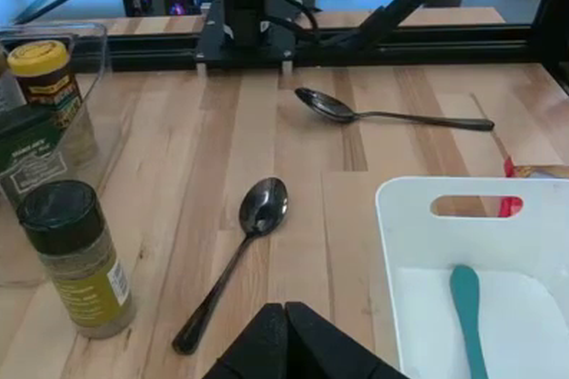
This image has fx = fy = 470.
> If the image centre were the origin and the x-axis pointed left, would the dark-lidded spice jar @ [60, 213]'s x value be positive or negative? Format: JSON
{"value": "positive"}
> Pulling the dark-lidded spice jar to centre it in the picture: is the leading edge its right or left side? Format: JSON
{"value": "right"}
